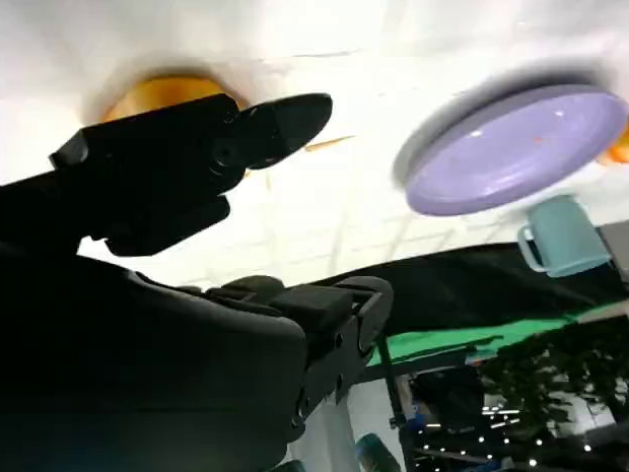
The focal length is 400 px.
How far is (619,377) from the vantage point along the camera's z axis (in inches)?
140.45

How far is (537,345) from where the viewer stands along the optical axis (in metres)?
3.982

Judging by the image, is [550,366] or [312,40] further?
[550,366]

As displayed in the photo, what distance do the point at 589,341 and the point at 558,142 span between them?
421.3 cm

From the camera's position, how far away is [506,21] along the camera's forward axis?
0.241 m

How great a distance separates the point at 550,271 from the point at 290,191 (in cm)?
40.1

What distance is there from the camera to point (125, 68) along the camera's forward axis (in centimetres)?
21.7

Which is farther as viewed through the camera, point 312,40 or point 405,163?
point 405,163

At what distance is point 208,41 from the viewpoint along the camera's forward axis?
21.3 centimetres

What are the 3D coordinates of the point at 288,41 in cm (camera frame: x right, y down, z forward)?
(-1.4, -10.9, 22.3)

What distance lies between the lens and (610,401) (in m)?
3.616

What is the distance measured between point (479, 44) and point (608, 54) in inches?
4.54

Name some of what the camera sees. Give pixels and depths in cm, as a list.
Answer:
- plate [516, 149]: 38.8 cm

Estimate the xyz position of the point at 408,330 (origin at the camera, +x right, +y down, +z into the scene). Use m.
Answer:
(0.232, 0.235, 0.982)

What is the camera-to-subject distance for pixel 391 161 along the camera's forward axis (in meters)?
0.366

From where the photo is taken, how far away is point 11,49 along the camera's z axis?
0.637ft

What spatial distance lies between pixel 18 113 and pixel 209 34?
0.407 ft
